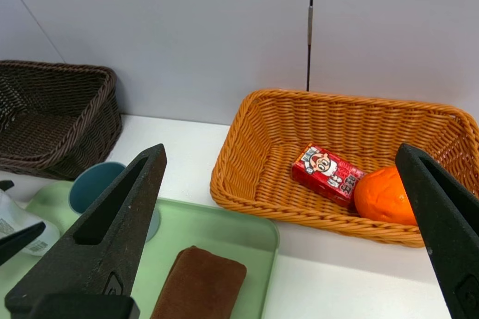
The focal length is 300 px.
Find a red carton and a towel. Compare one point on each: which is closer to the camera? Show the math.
Red carton: at (322, 172), depth ~ 39.2 cm
Towel: at (197, 300), depth ~ 29.8 cm
Compare the depths: 29.8 < 39.2
Answer: towel
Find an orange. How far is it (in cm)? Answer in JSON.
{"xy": [382, 203], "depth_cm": 32.1}
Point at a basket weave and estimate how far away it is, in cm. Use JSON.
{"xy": [359, 126], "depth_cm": 42.1}
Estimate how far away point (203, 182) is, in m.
0.457
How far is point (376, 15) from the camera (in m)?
0.323
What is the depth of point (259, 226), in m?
0.400
